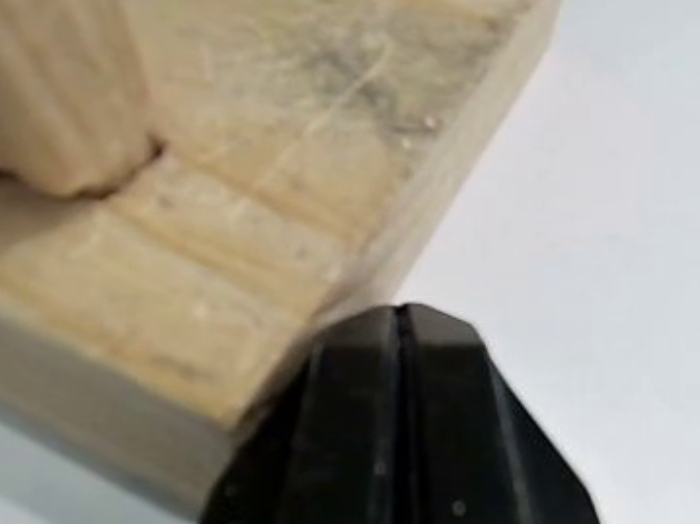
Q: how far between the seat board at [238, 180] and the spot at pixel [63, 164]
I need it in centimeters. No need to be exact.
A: 2 centimeters
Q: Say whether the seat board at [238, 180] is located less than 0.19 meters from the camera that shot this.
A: yes
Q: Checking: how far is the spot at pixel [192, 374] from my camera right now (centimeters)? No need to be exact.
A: 7 centimeters
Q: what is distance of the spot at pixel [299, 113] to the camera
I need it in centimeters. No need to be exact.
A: 10 centimeters
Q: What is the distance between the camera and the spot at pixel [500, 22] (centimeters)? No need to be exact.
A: 13 centimeters
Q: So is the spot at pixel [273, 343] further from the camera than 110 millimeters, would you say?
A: no
